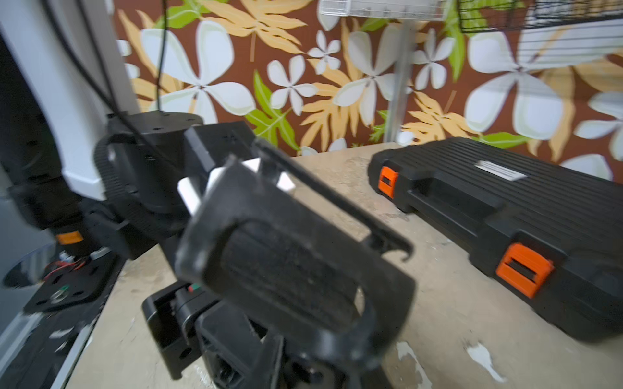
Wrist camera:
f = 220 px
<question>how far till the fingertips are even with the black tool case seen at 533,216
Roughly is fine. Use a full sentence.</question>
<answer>The forward distance from the fingertips along the approach axis to the black tool case is 0.17 meters.</answer>
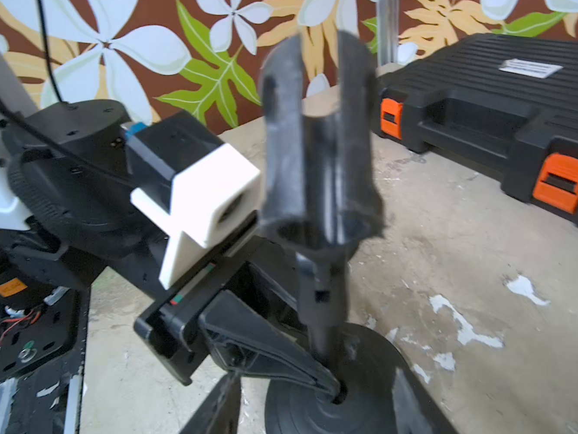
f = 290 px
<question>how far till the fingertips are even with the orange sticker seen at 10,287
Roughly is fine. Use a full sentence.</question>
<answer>The forward distance from the fingertips along the approach axis to the orange sticker seen at 10,287 is 0.18 meters.</answer>
